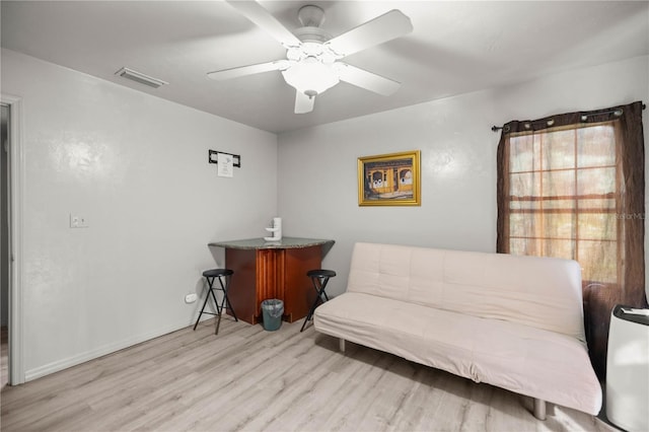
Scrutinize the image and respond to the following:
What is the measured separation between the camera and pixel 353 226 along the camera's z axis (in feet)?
11.6

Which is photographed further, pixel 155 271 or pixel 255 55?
pixel 155 271

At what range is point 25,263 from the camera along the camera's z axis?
2152 mm

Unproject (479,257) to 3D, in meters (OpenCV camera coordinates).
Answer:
(1.31, 0.35, 2.50)

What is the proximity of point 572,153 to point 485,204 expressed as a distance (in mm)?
726

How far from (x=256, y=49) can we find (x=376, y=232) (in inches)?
86.0

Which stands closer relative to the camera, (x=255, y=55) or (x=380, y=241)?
(x=255, y=55)

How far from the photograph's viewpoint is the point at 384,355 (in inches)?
102

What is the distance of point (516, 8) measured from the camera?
1.62 m

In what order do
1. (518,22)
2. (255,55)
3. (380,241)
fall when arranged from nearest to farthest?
1. (518,22)
2. (255,55)
3. (380,241)

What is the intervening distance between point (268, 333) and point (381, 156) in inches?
88.3

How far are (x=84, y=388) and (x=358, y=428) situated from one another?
1.93m

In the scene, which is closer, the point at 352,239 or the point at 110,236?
the point at 110,236

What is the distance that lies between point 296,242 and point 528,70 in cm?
262

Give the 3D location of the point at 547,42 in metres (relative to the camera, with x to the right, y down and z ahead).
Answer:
(1.47, -1.15, 1.94)

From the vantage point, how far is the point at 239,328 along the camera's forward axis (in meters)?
3.15

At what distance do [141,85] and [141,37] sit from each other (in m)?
0.87

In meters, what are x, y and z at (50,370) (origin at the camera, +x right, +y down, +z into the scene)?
(-2.11, 1.19, 2.27)

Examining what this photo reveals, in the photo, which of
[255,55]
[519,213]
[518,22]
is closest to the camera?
[518,22]

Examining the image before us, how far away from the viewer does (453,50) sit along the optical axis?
6.72 feet

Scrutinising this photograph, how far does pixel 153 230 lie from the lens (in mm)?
2881

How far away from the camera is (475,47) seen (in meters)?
2.01

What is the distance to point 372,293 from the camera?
2900mm
